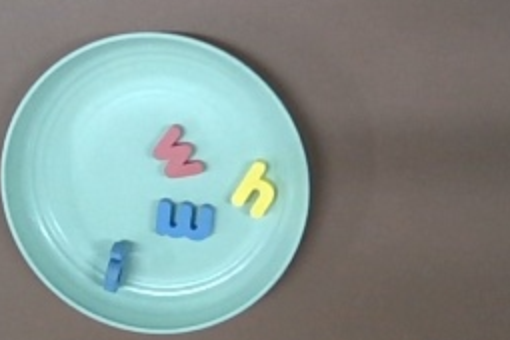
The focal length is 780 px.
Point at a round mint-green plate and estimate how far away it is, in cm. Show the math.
Location: (87, 183)
Edges: (3, 183), (309, 183)
Span in pixels = 309 - 3 = 306 px
True span ≈ 19.8 cm
Depth = focal length × true span / span in pixels = 780 × 19.8 / 306 = 50.5 cm
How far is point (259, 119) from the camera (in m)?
0.498
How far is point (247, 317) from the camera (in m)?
0.533
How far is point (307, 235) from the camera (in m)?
0.519
